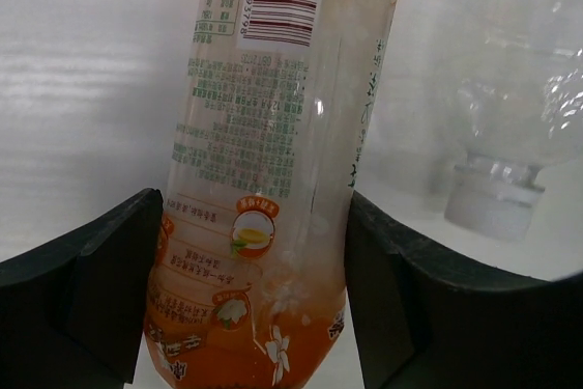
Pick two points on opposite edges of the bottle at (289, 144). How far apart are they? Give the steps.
Real span ≈ 5.3 cm
Opposite edges: (177, 126), (359, 156)
Span in pixels = √((359 − 177)² + (156 − 126)²) = 184 px
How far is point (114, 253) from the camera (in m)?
0.10
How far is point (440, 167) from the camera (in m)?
0.19
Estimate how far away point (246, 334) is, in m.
0.11
